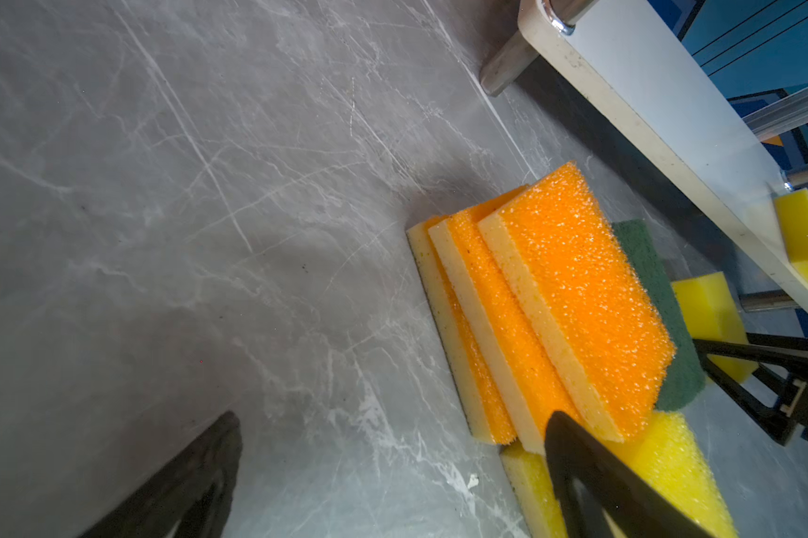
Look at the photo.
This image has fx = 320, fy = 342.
In the picture, is moving to the yellow sponge at (711,316) from the centre a move away from or towards the right edge?
Answer: towards
If this photo were cropped to just its left half, would most of the yellow sponge at (711,316) survive the crop?
Answer: no
